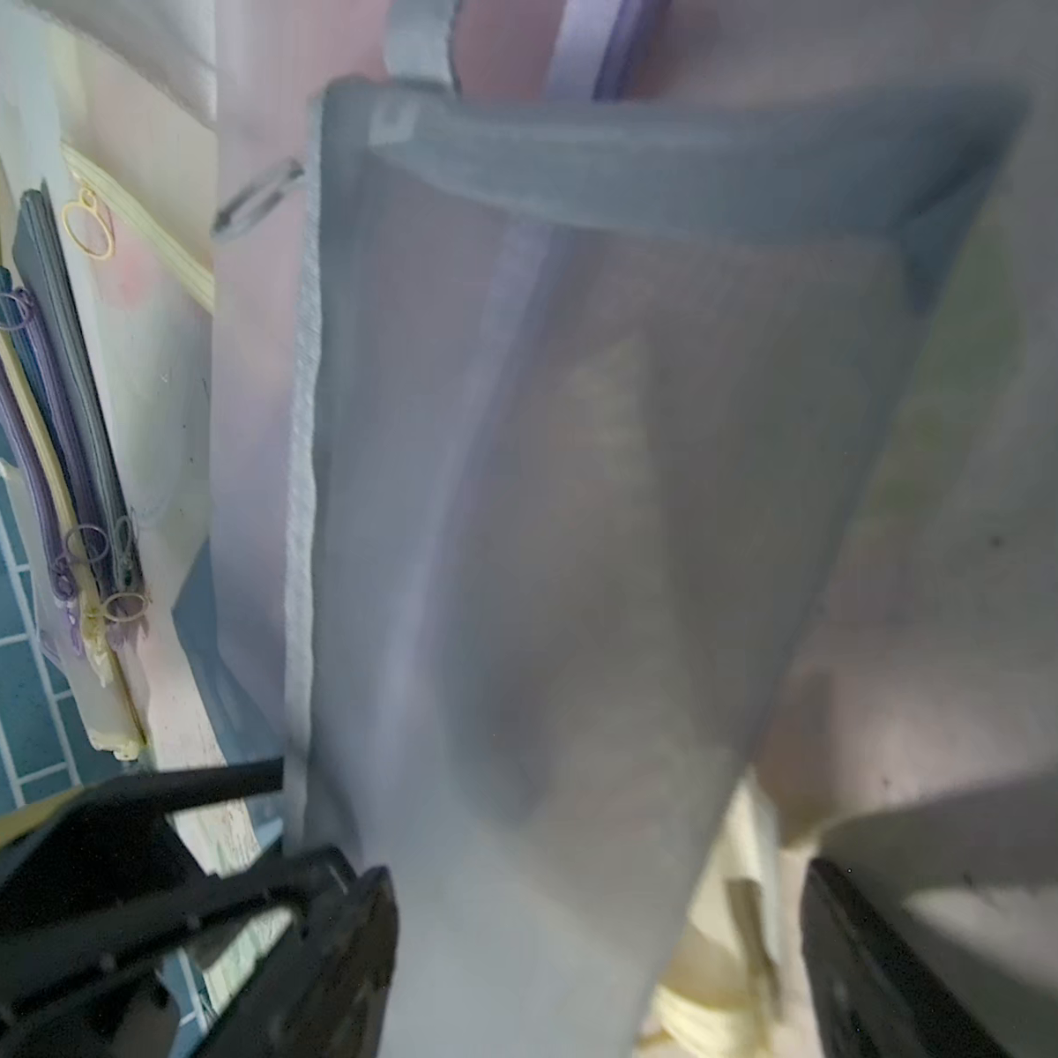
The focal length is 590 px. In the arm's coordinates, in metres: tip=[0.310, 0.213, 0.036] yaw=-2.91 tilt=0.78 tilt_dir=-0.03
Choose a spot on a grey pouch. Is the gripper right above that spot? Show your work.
Grey pouch: at (619, 299)
Going straight down, the gripper lands at: (680, 801)
Offset right in the picture ≈ -0.002 m
Offset up in the picture ≈ 0.083 m
Picture right, in the arm's axes = (cos(yaw), sin(yaw)) = (cos(-2.91), sin(-2.91)) = (-0.973, -0.230)
Picture up, in the arm's axes = (-sin(yaw), cos(yaw)) = (0.230, -0.973)
Move = offset right · picture right + offset up · picture up = -0.002 · (-0.973, -0.230) + 0.083 · (0.230, -0.973) = (0.021, -0.080) m
Goal = tip + move = (0.310, 0.213) + (0.021, -0.080) = (0.331, 0.133) m
Distance to move = √(0.021² + (-0.080)²) = 0.083 m
Lined up (within 0.02 m)? 0.083 ≥ 0.02, so no
